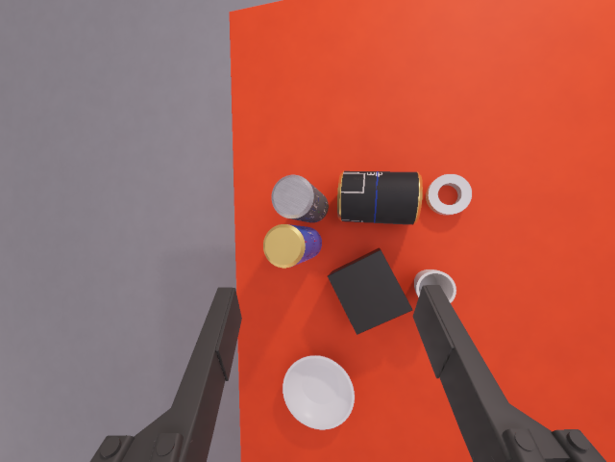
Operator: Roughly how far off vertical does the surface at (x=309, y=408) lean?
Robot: 51 degrees.
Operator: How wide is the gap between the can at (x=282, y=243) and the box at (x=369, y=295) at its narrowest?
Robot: 3.6 cm.
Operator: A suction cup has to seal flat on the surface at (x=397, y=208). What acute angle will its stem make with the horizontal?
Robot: 61 degrees.
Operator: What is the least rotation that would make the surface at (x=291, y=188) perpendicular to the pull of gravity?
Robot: 0 degrees.
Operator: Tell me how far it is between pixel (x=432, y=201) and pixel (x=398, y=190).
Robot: 7.7 cm.
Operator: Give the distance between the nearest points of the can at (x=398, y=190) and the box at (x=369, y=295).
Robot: 3.7 cm.
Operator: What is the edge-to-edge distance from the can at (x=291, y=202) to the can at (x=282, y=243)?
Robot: 0.7 cm.
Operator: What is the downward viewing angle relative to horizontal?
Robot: 78 degrees.
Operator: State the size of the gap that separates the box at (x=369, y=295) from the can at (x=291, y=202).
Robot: 8.1 cm.
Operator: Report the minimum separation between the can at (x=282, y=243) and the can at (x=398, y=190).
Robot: 4.2 cm.
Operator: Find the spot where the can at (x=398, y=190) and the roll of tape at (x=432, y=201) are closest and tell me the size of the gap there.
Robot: 1.7 cm.
